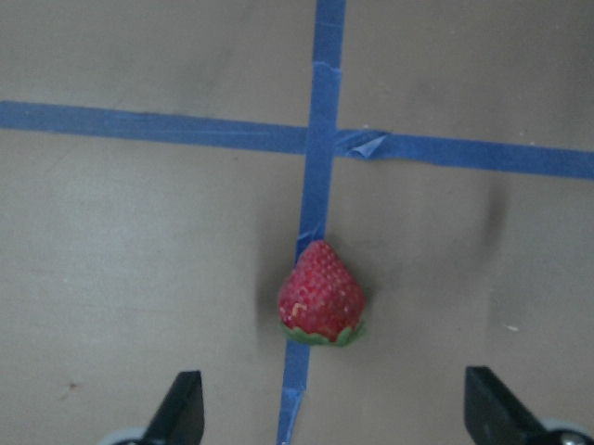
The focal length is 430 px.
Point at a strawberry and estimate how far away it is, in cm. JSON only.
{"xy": [320, 297], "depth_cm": 14.3}
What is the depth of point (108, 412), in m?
0.182
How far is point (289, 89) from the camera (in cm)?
15.2
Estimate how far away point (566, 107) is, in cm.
15.2
